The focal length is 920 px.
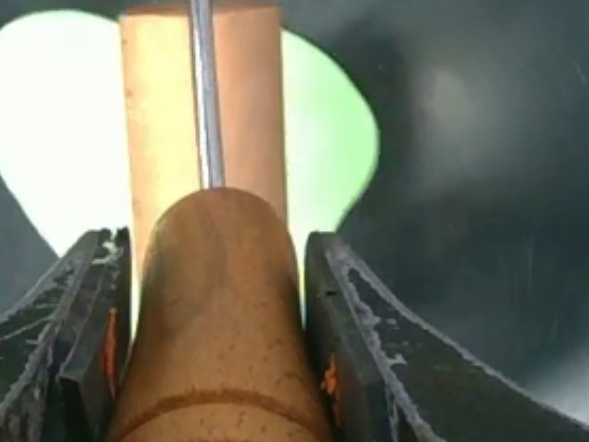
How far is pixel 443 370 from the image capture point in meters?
0.092

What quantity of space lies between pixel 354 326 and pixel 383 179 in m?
0.207

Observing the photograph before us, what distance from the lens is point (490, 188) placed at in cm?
29.9

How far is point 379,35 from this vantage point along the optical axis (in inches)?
12.02

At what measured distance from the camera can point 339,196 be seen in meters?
0.312

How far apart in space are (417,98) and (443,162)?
2.2 centimetres

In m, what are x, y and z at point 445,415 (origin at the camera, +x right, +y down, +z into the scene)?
(0.012, 0.016, 0.079)

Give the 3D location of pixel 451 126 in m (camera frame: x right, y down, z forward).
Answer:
(0.051, -0.031, 0.301)

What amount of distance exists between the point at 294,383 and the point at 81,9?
0.275 meters

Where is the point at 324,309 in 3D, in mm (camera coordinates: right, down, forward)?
(3, 10, 114)

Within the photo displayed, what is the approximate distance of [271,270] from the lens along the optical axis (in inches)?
4.92

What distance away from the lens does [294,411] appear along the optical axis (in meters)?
0.082

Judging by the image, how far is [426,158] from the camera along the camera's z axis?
30.4cm

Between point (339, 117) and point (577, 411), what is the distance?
4.68 inches

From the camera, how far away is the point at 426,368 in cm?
9.1

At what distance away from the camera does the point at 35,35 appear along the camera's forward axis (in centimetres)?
33.9

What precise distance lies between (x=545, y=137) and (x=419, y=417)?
23.1 cm
